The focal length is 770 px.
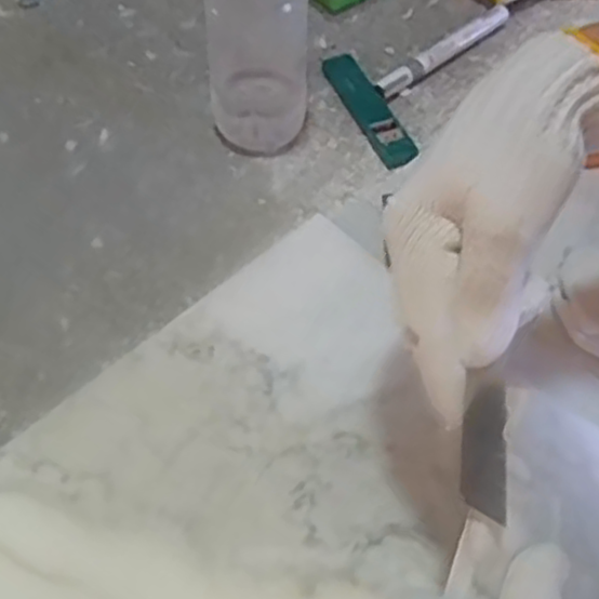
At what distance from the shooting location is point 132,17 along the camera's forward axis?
0.622 meters

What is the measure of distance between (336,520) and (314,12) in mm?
421

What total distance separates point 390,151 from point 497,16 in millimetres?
173

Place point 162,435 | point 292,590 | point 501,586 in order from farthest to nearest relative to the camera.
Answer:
1. point 162,435
2. point 292,590
3. point 501,586

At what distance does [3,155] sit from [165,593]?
0.325m

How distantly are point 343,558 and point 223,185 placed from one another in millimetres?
261

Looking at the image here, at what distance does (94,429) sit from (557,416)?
0.238 meters

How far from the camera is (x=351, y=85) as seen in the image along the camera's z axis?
1.889ft

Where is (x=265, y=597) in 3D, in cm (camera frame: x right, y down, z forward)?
(-1.6, 14.2, 36.5)

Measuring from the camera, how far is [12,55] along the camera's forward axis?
591mm

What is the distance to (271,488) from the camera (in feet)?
1.286

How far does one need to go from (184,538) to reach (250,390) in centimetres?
8.5

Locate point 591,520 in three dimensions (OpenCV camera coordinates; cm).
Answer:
(11.9, 9.0, 30.8)

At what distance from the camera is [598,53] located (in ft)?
0.941

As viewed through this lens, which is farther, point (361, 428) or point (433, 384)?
point (361, 428)

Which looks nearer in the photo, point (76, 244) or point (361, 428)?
point (361, 428)

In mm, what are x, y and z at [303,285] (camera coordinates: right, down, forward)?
(3, -8, 458)

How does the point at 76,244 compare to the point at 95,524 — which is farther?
the point at 76,244

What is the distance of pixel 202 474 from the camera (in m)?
0.396

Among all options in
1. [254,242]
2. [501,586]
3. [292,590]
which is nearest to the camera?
[501,586]

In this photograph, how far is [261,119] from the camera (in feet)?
1.743

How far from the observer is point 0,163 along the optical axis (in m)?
0.533

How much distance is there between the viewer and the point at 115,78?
1.881 feet
